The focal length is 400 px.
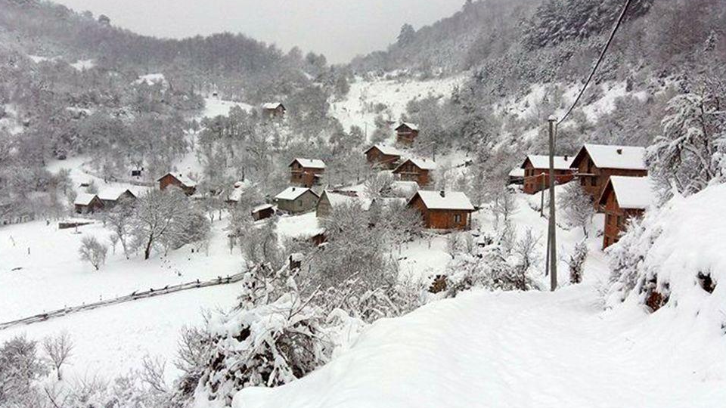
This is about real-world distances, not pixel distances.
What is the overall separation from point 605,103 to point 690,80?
16.4 meters

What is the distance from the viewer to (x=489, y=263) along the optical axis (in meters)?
17.6

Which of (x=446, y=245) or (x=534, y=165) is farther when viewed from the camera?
(x=534, y=165)

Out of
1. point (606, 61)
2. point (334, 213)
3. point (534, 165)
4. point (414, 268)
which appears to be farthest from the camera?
point (606, 61)

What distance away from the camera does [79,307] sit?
30.4 metres

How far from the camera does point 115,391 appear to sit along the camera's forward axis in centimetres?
1099

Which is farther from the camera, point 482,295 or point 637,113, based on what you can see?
point 637,113

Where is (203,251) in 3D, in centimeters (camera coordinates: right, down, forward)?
(-1796, 531, 4456)

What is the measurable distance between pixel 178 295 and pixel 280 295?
91.5 ft

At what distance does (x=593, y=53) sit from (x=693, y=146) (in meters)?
64.1

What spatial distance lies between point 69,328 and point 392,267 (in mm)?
22301

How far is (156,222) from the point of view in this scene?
142 ft

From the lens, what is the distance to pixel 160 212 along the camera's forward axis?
4374cm

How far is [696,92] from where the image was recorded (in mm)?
21176

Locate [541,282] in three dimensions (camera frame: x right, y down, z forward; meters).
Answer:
(8.37, 3.67, 18.86)

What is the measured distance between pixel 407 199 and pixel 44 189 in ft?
239

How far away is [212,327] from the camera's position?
7.39 m

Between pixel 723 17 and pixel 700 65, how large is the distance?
38.3 ft

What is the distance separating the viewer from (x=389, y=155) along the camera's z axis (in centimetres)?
7074

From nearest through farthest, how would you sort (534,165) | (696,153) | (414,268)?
(696,153) < (414,268) < (534,165)

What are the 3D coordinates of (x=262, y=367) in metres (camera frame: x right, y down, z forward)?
(-1.71, 2.77, 6.76)

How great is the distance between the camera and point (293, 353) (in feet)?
23.5

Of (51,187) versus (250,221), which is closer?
(250,221)
